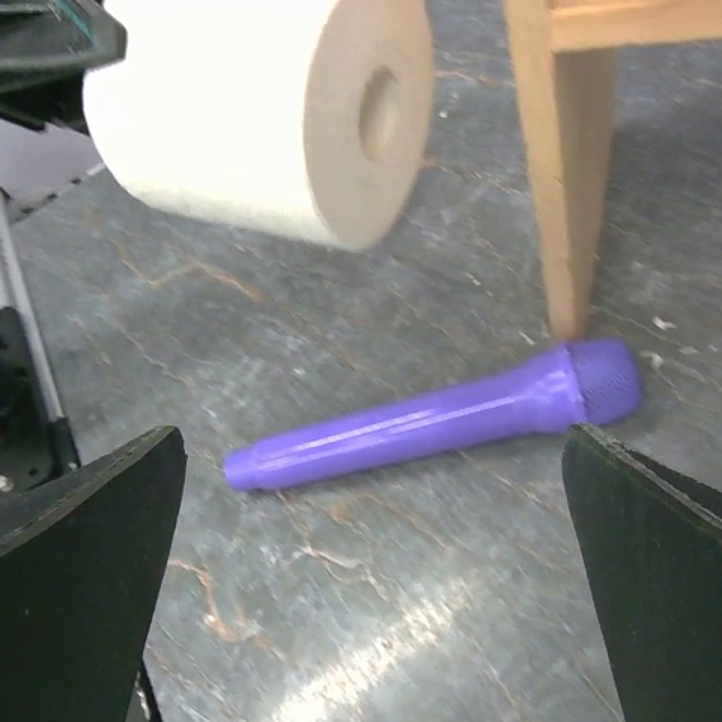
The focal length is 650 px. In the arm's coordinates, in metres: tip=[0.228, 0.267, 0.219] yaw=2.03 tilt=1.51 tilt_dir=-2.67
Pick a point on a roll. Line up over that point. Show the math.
Roll: pixel (260, 109)
Going straight down, the gripper lands at: (501, 639)
Offset right in the picture: about -0.033 m
Offset up in the picture: about 0.117 m
Picture right, in the arm's axes = (cos(yaw), sin(yaw)) = (cos(2.03), sin(2.03)) = (-0.443, 0.896)
Picture up, in the arm's axes = (-sin(yaw), cos(yaw)) = (-0.896, -0.443)
Move = offset right * picture right + offset up * picture up = -0.033 * (-0.443, 0.896) + 0.117 * (-0.896, -0.443) = (-0.090, -0.081) m
Goal = tip + move = (0.228, 0.267) + (-0.090, -0.081) = (0.138, 0.186) m
Length of the move = sqrt((-0.090)^2 + (-0.081)^2) = 0.121 m
Lined up before the move (within 0.02 m)? 0.121 >= 0.02, so no
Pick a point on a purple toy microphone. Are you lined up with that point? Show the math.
Purple toy microphone: pixel (575, 387)
Going straight down, the gripper lands at: (501, 639)
Offset right in the picture: about 0.055 m
Offset up in the picture: about 0.102 m
Picture right, in the arm's axes = (cos(yaw), sin(yaw)) = (cos(2.03), sin(2.03)) = (-0.443, 0.896)
Picture up, in the arm's axes = (-sin(yaw), cos(yaw)) = (-0.896, -0.443)
Move = offset right * picture right + offset up * picture up = 0.055 * (-0.443, 0.896) + 0.102 * (-0.896, -0.443) = (-0.116, 0.004) m
Goal = tip + move = (0.228, 0.267) + (-0.116, 0.004) = (0.112, 0.271) m
Length of the move = sqrt((-0.116)^2 + 0.004^2) = 0.116 m
Lined up (within 0.02 m)? 0.116 >= 0.02, so no
